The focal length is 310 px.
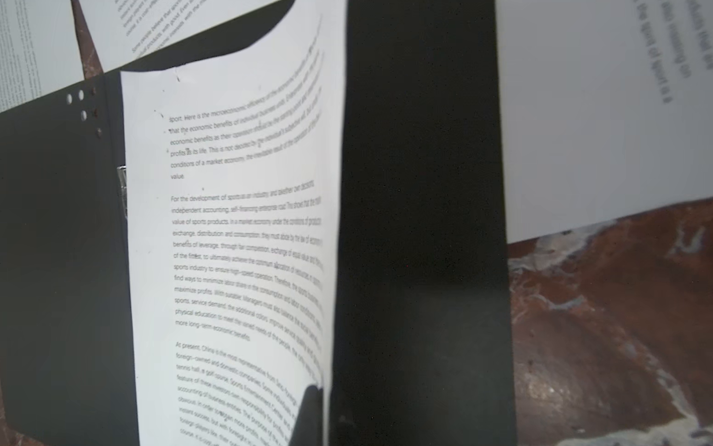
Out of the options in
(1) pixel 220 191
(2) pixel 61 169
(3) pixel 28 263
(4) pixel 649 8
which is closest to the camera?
(4) pixel 649 8

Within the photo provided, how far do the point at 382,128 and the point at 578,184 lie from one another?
0.084 metres

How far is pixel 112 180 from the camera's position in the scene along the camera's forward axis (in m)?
0.214

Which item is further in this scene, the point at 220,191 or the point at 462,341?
the point at 220,191

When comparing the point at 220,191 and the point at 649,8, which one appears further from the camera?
the point at 220,191

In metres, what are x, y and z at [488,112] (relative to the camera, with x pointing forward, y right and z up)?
(0.142, 0.056, 0.045)

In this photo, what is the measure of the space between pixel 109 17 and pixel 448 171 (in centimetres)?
25.6

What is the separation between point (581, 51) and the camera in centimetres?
13.2

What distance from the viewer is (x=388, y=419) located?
0.549 feet

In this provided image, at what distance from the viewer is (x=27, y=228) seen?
0.255m

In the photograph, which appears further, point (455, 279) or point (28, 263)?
point (28, 263)

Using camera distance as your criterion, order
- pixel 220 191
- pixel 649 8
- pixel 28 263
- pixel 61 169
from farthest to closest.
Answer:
pixel 28 263 > pixel 61 169 > pixel 220 191 > pixel 649 8

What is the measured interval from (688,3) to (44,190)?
1.342ft

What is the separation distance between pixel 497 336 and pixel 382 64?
13.0 cm

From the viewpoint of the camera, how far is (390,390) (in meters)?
0.166

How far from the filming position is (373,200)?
0.160m

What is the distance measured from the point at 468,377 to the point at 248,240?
0.433 ft

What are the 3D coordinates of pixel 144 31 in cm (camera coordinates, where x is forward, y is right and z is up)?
(19.5, -14.4, 12.2)

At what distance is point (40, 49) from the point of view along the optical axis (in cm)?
23.1

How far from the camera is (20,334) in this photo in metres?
0.275

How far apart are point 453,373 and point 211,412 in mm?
156

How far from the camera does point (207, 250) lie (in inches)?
7.34

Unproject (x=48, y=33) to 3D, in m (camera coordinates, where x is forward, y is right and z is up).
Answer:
(0.226, -0.254, 0.147)
